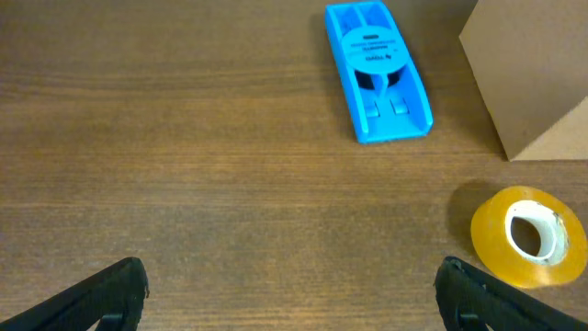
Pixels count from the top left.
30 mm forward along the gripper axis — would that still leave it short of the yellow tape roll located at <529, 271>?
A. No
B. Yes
B
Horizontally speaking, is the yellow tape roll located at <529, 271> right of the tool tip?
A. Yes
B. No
A
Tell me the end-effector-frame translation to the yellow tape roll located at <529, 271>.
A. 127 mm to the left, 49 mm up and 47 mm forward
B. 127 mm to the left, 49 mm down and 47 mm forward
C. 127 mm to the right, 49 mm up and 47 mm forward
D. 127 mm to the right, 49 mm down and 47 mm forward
D
